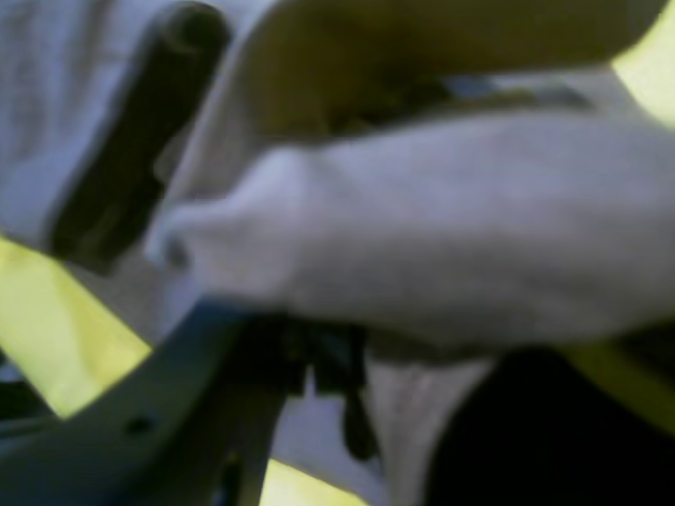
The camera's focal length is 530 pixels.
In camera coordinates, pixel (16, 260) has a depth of 11.4 inches.
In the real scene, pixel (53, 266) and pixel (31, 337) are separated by 1.5 inches, point to point.
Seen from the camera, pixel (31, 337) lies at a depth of 10.9 inches.
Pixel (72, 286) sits 10.6 inches from the camera.
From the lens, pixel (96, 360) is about 10.1 inches away.
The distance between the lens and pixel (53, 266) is 10.9 inches.
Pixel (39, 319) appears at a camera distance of 10.9 inches.
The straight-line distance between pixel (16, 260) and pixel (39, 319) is 1.5 inches.
